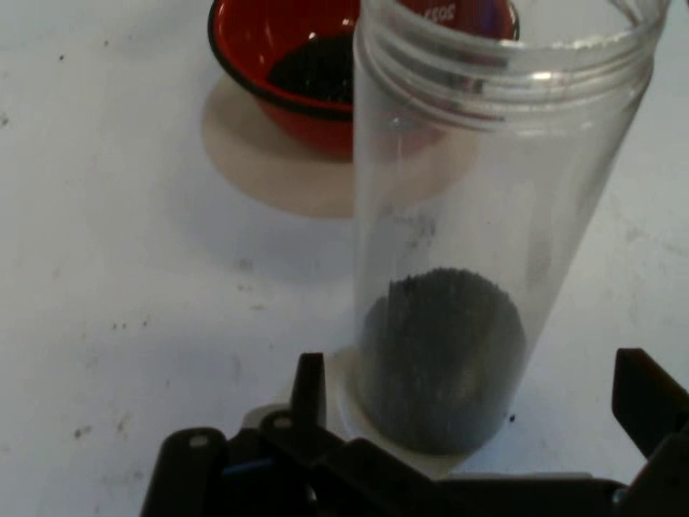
Which of pixel <46, 148> and pixel <262, 329> is the camera farther from? Tell me briefly. Pixel <46, 148>, by depth.
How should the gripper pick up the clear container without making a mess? Grip it gently around the sides and keep it upright so nothing spills out.
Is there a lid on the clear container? No, its top is open.
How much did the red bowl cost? I can't tell what the bowl cost from a photo.
Tell me the distance from the viewpoint to pixel <71, 249>. [inches] Tell me briefly. About 12.5 inches.
Range to pixel <179, 168>? [inches] Tell me briefly. Looks like 13.9 inches.
If I'm looking through this camera, how far away is the bowl @ <282, 67>? [inches] Tell me briefly. That's 14.8 inches.
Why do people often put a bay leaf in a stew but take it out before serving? It adds flavor while cooking but stays tough and unpleasant to chew.
